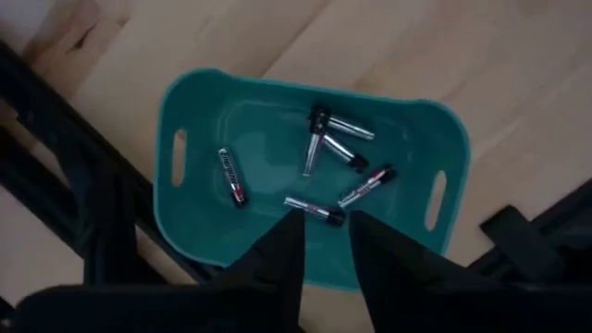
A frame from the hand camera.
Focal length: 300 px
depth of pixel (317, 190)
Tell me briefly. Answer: 21.4 centimetres from the camera.
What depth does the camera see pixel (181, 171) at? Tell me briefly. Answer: The camera is 22.0 centimetres from pixel (181, 171).
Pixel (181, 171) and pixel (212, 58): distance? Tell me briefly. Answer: approx 8.3 centimetres
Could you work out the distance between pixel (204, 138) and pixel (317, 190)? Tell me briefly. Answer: The distance is about 8.6 centimetres.
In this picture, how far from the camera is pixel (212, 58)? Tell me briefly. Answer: The depth is 20.1 centimetres.
